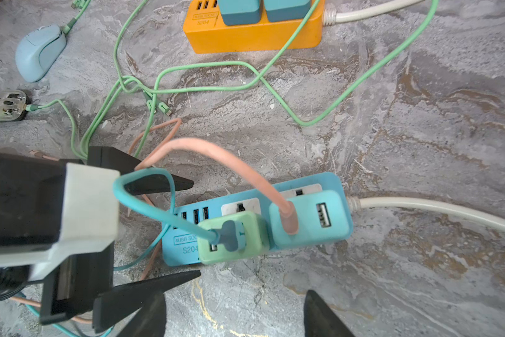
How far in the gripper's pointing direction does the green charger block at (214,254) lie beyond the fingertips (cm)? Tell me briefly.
Roughly 3.7 cm ahead of the tips.

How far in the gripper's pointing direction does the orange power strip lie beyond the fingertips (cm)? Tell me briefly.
Roughly 23.1 cm ahead of the tips.

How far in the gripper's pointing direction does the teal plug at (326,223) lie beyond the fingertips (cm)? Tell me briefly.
Roughly 3.7 cm ahead of the tips.

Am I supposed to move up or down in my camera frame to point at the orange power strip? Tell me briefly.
Should be up.

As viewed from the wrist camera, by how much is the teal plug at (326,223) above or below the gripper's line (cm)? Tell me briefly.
Around 1.4 cm up, I think.

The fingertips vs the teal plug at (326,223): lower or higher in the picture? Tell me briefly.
In the picture, the fingertips appear lower than the teal plug at (326,223).

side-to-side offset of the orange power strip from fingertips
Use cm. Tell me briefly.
Best guess: 3.1 cm left.

